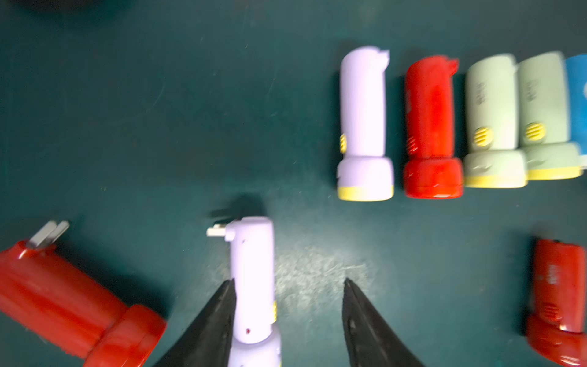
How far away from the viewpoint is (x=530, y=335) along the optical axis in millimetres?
242

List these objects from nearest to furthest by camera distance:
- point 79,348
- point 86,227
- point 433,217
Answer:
point 79,348 < point 86,227 < point 433,217

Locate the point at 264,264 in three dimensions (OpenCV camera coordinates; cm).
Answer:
(-2.0, 6.4, 16.1)

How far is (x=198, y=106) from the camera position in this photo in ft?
0.592

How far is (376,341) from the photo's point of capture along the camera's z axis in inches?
2.52

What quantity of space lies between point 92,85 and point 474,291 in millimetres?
428

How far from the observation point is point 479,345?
0.798 ft

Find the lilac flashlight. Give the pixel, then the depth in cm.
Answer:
(252, 279), 15.8 cm

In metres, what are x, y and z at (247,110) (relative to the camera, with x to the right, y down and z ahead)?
(-0.039, -0.057, 0.188)

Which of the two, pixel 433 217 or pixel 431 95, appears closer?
pixel 431 95

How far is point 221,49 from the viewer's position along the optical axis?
18.2cm

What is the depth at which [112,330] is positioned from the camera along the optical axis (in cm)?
14.7

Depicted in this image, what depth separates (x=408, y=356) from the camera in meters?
0.059

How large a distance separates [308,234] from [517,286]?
0.274 m

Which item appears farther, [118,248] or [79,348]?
[118,248]

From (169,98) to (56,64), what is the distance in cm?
8.5

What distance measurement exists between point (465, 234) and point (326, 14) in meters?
0.268

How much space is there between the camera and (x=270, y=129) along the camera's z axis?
19.2 centimetres
